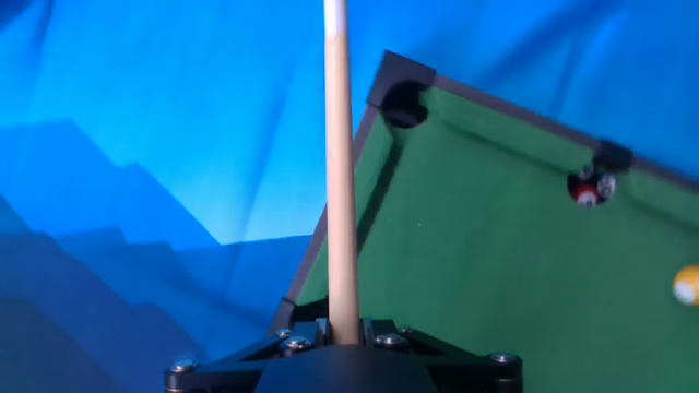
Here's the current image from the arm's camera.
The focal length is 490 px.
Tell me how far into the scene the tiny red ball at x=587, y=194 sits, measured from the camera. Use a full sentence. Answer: The tiny red ball at x=587, y=194 lies at roughly 0.386 m from the camera.
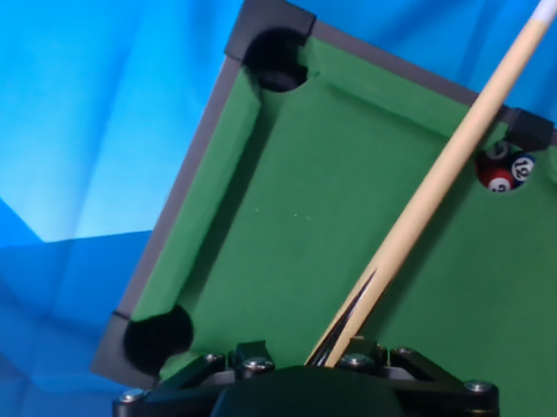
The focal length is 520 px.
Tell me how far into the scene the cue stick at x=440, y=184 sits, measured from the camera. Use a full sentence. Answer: The cue stick at x=440, y=184 lies at roughly 0.282 m from the camera.
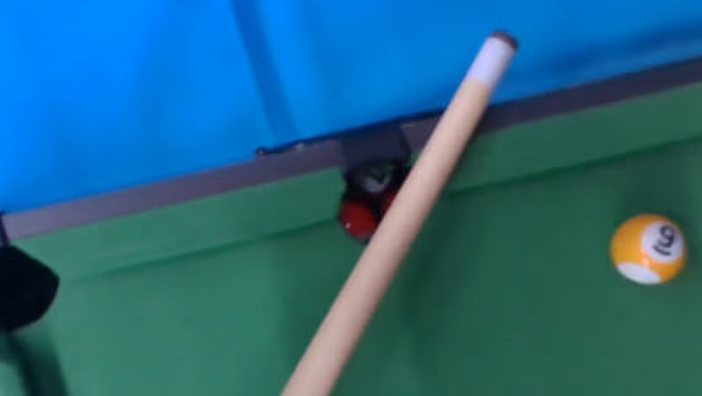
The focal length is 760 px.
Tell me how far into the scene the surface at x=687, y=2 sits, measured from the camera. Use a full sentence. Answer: The surface at x=687, y=2 lies at roughly 0.351 m from the camera.
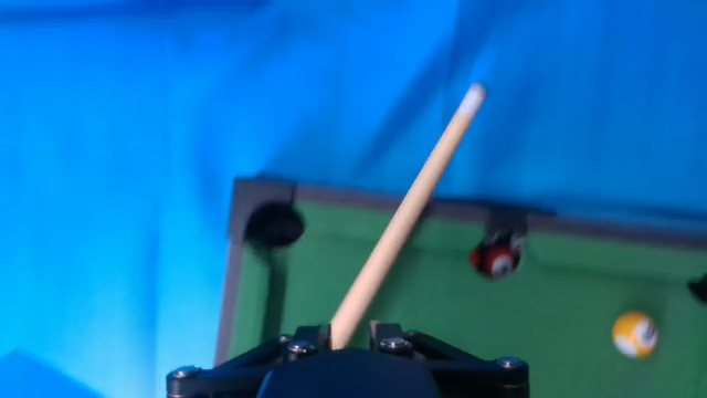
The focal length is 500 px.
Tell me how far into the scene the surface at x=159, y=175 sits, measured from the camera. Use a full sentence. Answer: The surface at x=159, y=175 lies at roughly 0.385 m from the camera.
